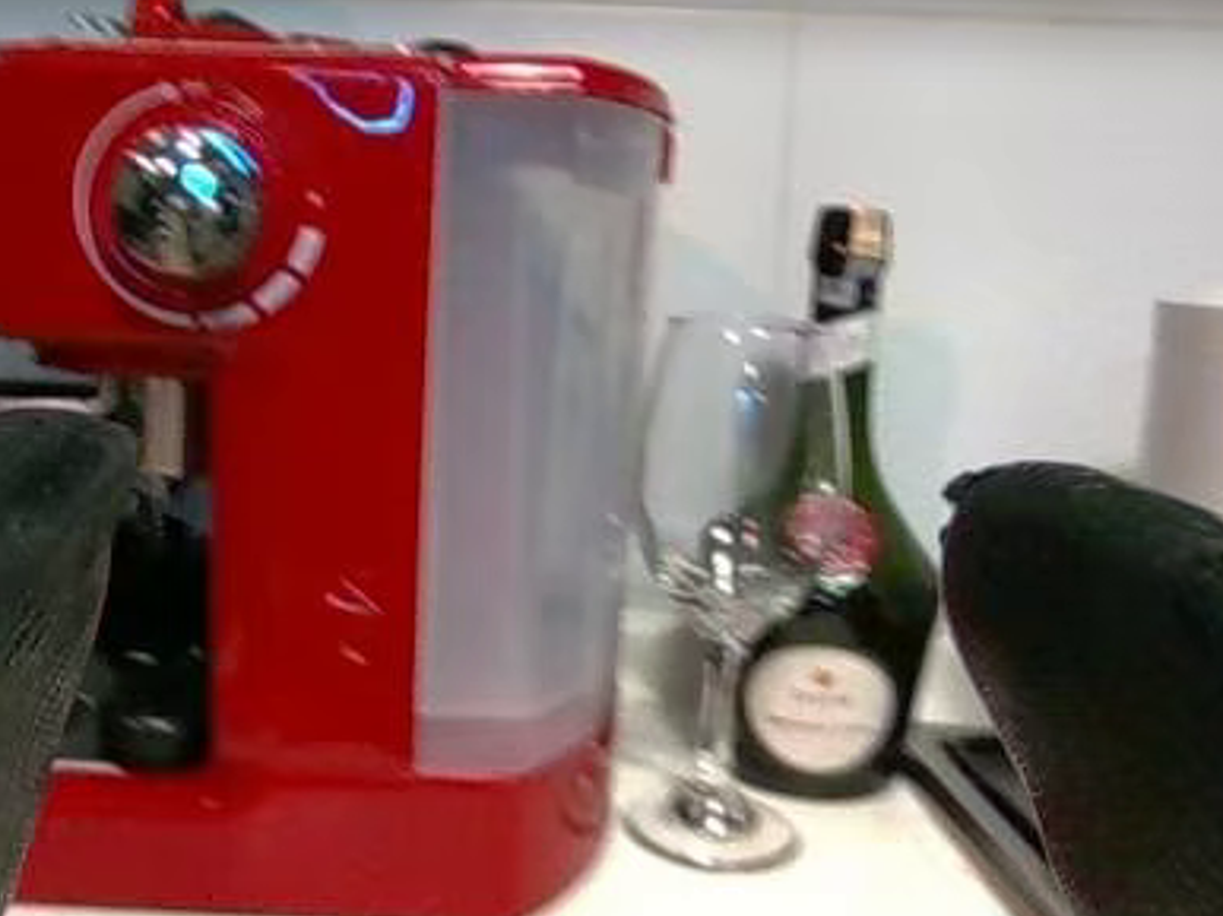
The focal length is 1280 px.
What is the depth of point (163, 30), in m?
0.46
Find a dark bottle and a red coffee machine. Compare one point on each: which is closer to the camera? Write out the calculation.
Dark bottle: at (825, 695), depth ≈ 49.6 cm
Red coffee machine: at (359, 258), depth ≈ 38.1 cm
Depths: 38.1 < 49.6
Closer: red coffee machine
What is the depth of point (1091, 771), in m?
0.08
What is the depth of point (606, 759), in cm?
44.6
